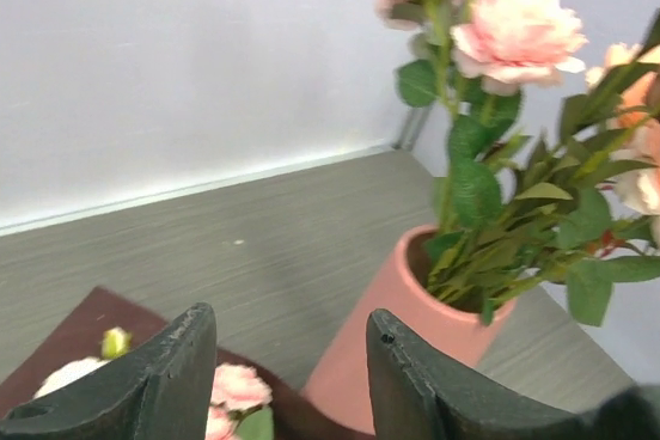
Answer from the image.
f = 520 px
(1) After a forward step of 60 mm, would the gripper's fingertips sit beyond the salmon-pink vase?
Solution: no
(2) Horizontally speaking, does the salmon-pink vase need to move left or right to be in the middle of the image?
Solution: left
